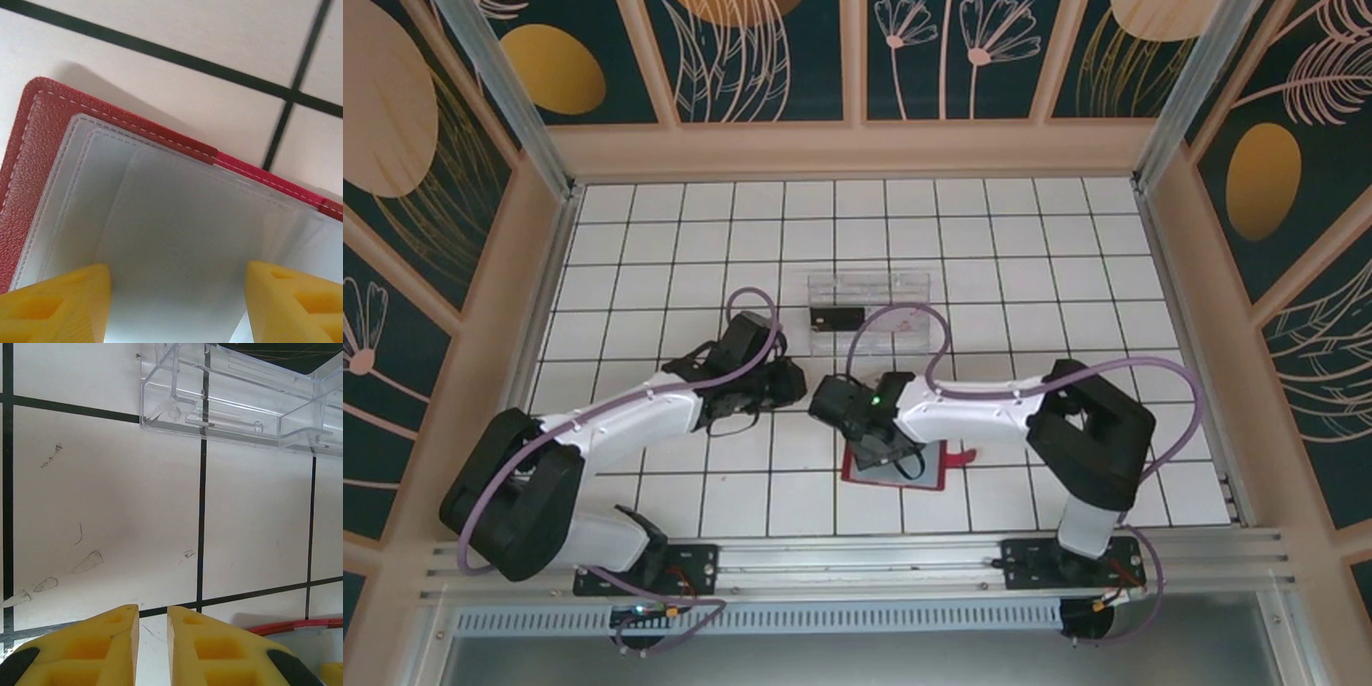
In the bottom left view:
**Question:** alignment move for the holder seen at (x=312, y=629)?
A) right 11.9 cm / up 9.5 cm B) left 11.9 cm / up 9.5 cm C) left 11.9 cm / down 9.5 cm D) right 11.9 cm / down 9.5 cm
**Answer:** D)

**Question:** Could you estimate how far the holder seen at (x=312, y=629) is from the camera?
A) 20.8 cm B) 10.5 cm C) 81.0 cm D) 41.0 cm
**Answer:** A)

